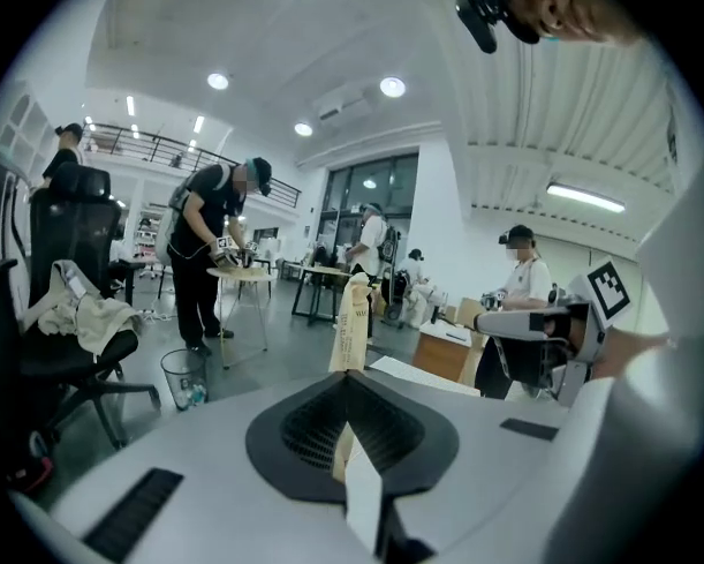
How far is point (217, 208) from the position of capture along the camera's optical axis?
978 mm

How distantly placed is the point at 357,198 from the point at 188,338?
5.66 metres

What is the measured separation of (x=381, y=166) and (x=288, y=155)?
3.77 metres

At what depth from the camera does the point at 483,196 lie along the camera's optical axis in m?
2.68

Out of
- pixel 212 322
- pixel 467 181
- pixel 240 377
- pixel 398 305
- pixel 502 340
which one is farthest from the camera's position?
pixel 398 305

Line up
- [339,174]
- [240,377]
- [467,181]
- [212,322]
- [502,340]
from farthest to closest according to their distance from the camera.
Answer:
[339,174], [467,181], [212,322], [240,377], [502,340]

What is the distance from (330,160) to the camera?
5722 millimetres

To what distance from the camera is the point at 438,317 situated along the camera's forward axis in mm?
1707

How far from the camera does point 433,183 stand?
3.75m

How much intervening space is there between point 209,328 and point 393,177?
560.8cm

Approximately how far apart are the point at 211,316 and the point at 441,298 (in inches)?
141.18

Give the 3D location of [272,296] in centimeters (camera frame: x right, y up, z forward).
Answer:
(-163.3, -30.9, 337.3)

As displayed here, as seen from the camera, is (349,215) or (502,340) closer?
(502,340)

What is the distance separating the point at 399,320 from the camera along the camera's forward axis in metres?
3.13

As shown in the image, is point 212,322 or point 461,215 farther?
point 461,215

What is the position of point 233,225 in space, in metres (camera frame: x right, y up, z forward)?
(-0.959, 0.462, 1.208)

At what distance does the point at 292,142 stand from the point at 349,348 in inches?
302.48

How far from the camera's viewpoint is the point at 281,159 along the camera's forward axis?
5606mm

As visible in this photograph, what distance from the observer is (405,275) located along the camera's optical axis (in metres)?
2.87

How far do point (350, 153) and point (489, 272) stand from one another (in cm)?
550.1

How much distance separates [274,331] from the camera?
1.86 meters

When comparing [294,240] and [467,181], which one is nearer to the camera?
[467,181]

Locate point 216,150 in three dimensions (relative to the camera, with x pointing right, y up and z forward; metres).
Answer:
(-4.389, 4.321, 3.957)
